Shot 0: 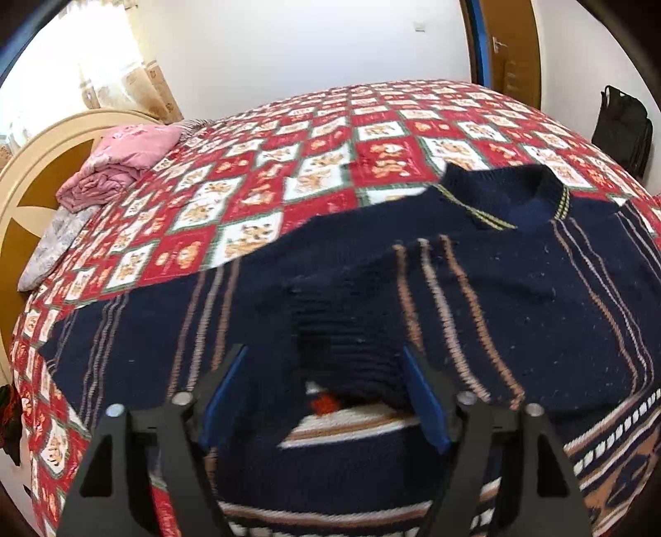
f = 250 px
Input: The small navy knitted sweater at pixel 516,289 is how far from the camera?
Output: 0.128 m.
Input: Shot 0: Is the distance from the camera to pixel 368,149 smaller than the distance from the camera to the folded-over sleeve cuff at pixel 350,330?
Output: No.
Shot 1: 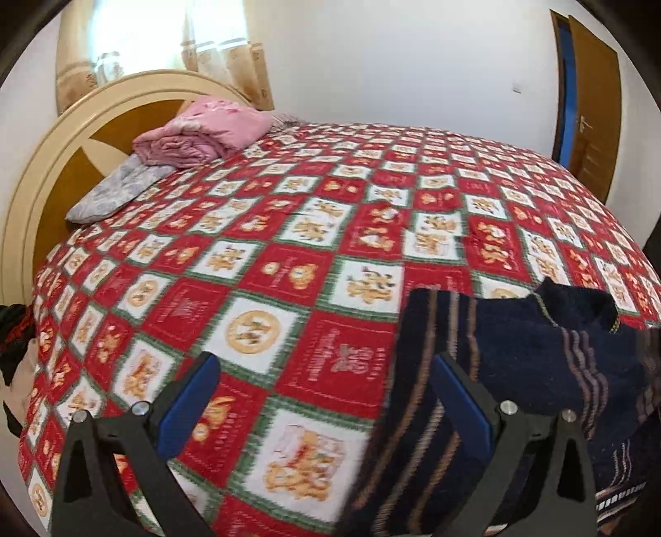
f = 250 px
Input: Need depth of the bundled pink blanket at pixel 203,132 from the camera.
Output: 0.758 m.
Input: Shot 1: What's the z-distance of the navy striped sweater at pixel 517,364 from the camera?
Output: 0.160 m.
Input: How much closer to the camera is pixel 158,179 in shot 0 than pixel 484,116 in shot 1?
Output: 0.851 m.
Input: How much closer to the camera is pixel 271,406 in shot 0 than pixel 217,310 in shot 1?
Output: 0.136 m.
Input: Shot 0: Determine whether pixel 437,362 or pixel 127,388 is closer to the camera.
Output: Pixel 437,362.
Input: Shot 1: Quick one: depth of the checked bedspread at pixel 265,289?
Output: 0.280 m.
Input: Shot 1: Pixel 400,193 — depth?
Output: 0.458 m.
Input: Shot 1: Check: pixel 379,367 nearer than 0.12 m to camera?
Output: No.
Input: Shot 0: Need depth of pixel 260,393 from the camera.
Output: 0.132 m.
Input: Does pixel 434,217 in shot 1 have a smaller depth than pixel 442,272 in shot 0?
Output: No.
